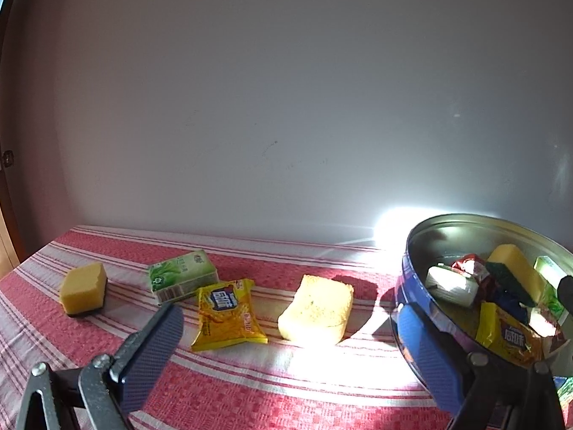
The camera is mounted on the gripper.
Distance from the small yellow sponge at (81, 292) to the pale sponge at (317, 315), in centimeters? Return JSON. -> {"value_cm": 24.6}
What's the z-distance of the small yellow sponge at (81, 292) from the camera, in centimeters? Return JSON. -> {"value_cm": 20.7}
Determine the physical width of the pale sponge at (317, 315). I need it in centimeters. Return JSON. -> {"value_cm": 5.1}
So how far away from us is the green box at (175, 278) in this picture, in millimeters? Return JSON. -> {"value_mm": 247}
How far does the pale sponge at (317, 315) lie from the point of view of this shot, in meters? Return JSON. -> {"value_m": 0.208}
